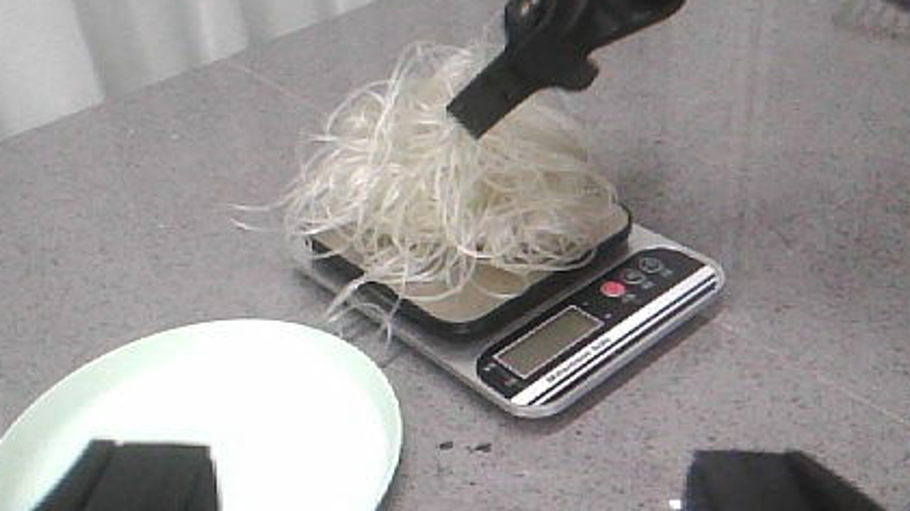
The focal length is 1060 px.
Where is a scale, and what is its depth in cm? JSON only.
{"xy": [536, 341], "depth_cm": 50.1}
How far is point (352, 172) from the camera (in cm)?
53.4
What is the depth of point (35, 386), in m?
0.541
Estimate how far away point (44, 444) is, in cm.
48.8
